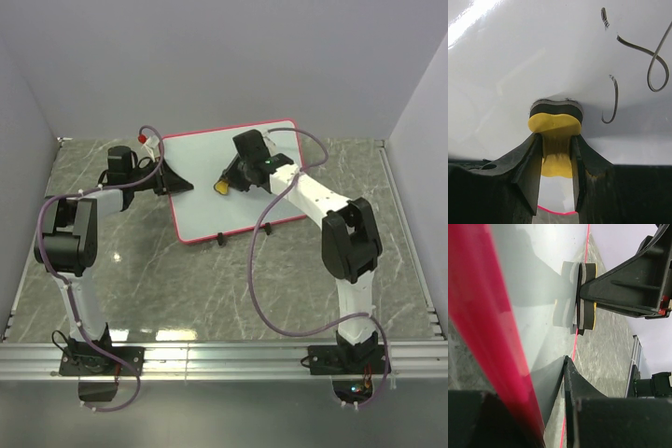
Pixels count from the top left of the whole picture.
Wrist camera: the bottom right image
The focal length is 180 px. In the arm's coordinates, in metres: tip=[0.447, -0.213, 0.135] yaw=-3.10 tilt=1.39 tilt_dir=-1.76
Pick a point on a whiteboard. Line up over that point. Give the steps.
Whiteboard: at (539, 275)
Spot straight below the gripper: (479, 375)
Error right in the picture ≈ -0.063 m (as if seen from straight overhead; perspective puts the point's pixel right of the landing spot)
Error up in the picture ≈ 0.019 m
Picture right, in the arm's axes = (cos(yaw), sin(yaw)) = (cos(-3.10), sin(-3.10)) = (-0.999, -0.042)
Picture up, in the arm's axes = (-sin(yaw), cos(yaw)) = (0.042, -0.999)
Move = error right · picture right + error up · picture up = -0.063 · (-0.999, -0.042) + 0.019 · (0.042, -0.999) = (0.064, -0.016) m
New position = tip + move = (0.447, -0.213) + (0.064, -0.016) = (0.511, -0.229) m
Distance to move = √(0.064² + (-0.016)²) = 0.066 m
Lined up to begin with (within 0.02 m)? 0.066 ≥ 0.02, so no
